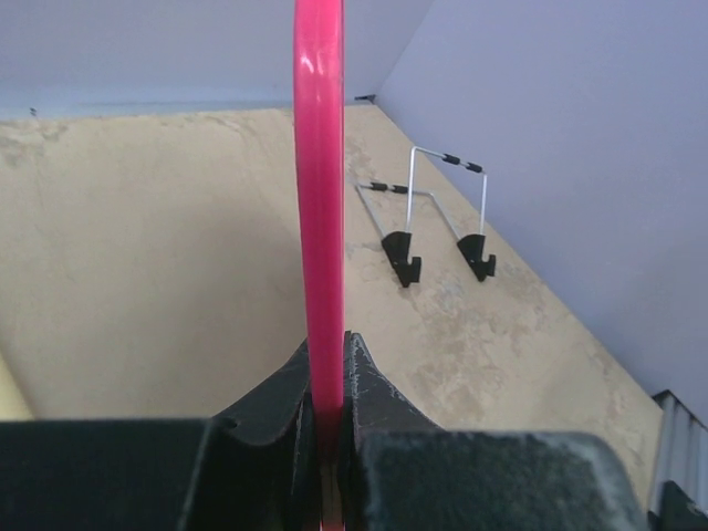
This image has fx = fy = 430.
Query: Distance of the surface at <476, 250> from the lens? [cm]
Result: roughly 61.7 centimeters
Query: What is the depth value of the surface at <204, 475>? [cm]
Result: roughly 3.6 centimeters
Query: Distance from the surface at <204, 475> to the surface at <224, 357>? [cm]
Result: roughly 33.5 centimeters
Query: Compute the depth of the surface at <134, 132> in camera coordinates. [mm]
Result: roughly 454 millimeters
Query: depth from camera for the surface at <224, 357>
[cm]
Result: roughly 35.2 centimeters
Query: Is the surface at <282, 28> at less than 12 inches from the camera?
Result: no
